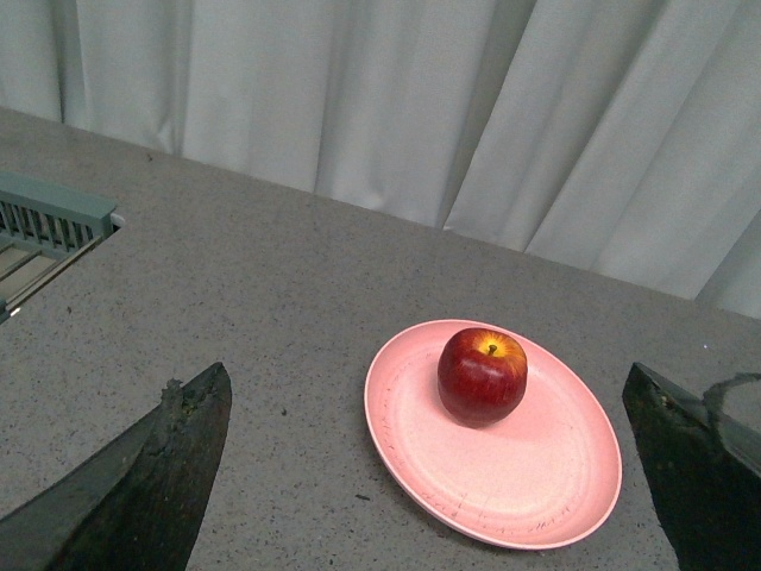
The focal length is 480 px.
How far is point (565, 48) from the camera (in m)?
0.537
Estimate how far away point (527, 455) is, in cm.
40.7
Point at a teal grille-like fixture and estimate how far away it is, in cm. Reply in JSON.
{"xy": [51, 223], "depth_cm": 57.4}
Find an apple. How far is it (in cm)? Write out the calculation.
Location: (482, 362)
Edge pixels: (482, 327), (482, 425)
Span in the image = 425 − 327 = 98 px
Actual span ≈ 8.2 cm
Depth = focal length × actual span / span in the image = 480 × 8.2 / 98 = 40.2 cm
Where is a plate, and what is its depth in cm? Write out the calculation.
Location: (532, 481)
Edge pixels: (375, 356), (609, 512)
Span in the image = √((609 − 375)² + (512 − 356)²) = 281 px
Actual span ≈ 22.1 cm
Depth = focal length × actual span / span in the image = 480 × 22.1 / 281 = 37.8 cm
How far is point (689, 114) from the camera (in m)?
0.570
